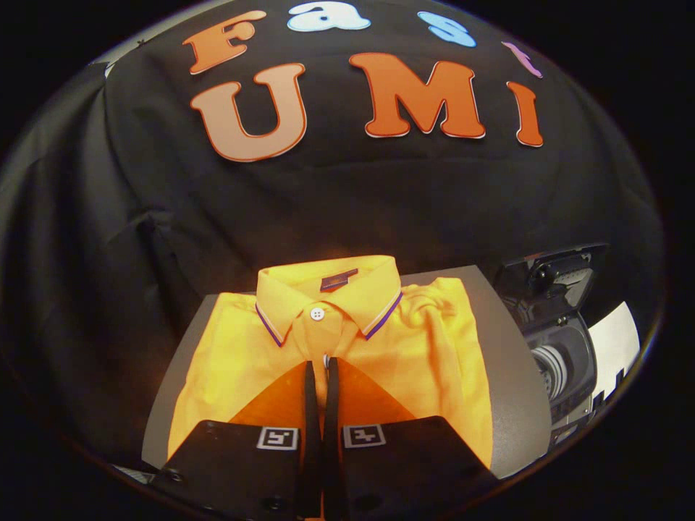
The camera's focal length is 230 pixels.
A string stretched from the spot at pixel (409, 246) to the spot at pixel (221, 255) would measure twenty-five inches.
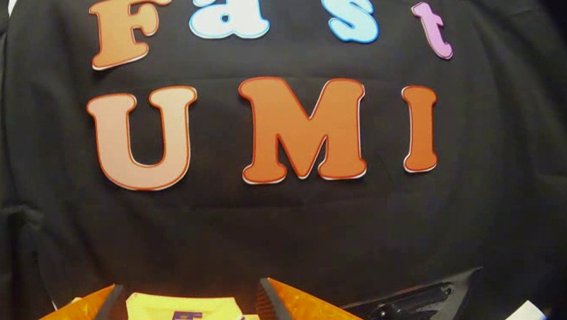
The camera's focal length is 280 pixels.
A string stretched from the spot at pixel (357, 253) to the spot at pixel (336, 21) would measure thirty-four inches.
